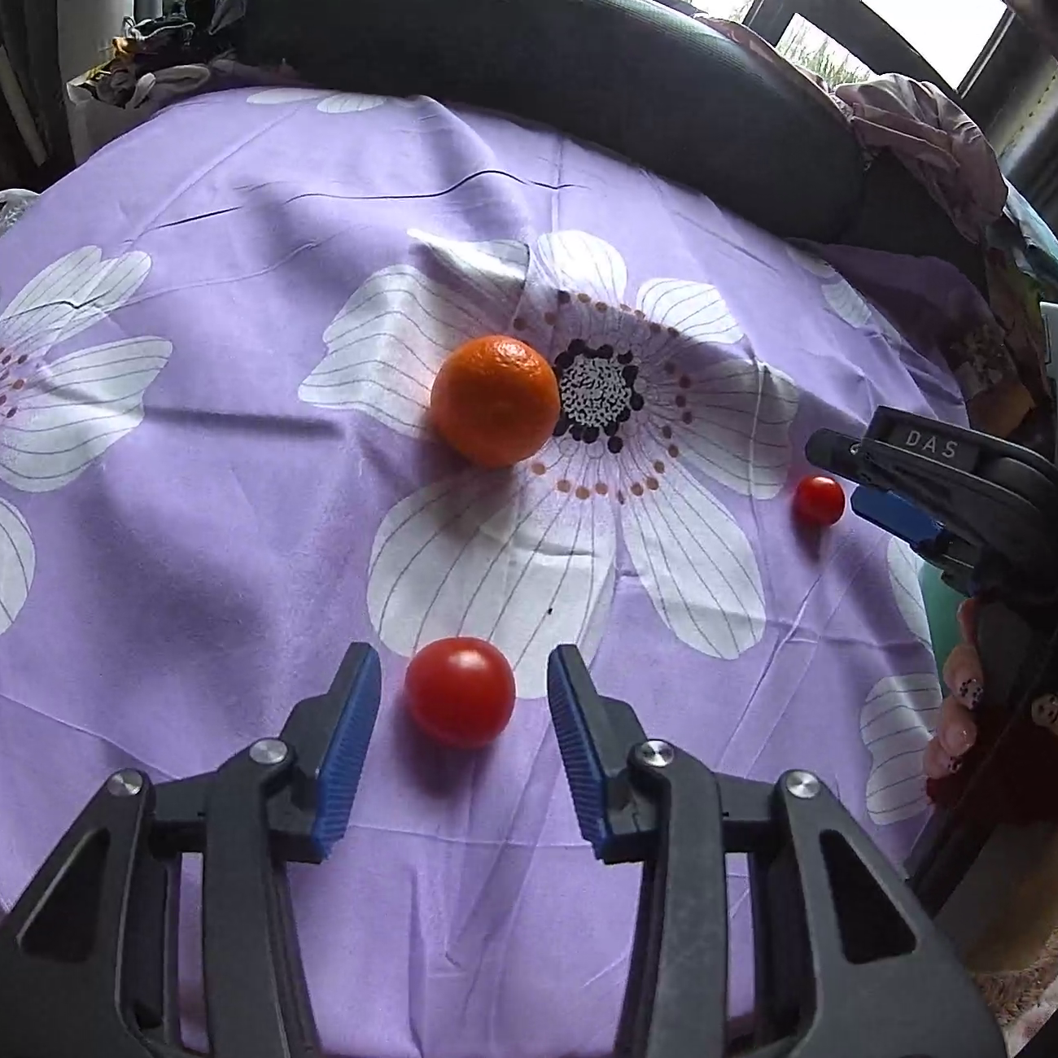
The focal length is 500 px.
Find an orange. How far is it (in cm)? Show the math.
Position in the image: (495, 398)
Edges: (447, 358), (544, 442)
Span in the image = sqrt((544 - 447)^2 + (442 - 358)^2) = 128 px
Actual span ≈ 4.4 cm
Distance from the camera = focal length * actual span / span in the image = 500 * 4.4 / 128 = 17.2 cm
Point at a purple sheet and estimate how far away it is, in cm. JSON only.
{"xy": [151, 472], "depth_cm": 14.3}
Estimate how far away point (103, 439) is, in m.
0.15
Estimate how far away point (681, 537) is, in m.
0.20
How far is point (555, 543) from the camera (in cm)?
18.2
